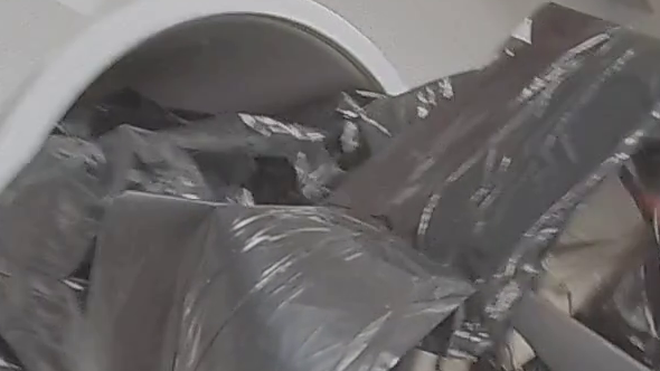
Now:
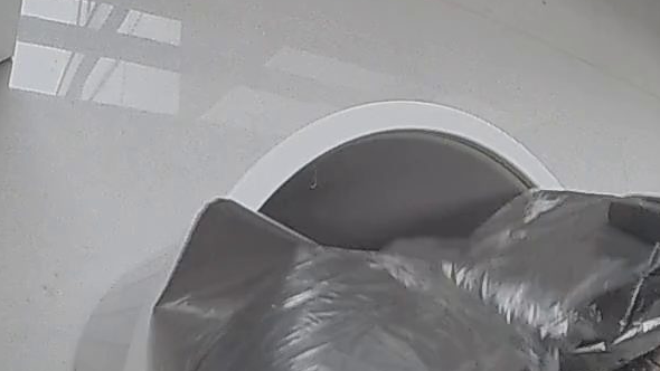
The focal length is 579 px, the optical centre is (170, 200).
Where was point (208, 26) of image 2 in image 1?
out of view
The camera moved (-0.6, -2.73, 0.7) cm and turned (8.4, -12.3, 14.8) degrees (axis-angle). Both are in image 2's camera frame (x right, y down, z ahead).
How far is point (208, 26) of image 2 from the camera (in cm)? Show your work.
Same point in image 1: out of view, so can't triangulate
Depth by eye ≈ 47.4 cm
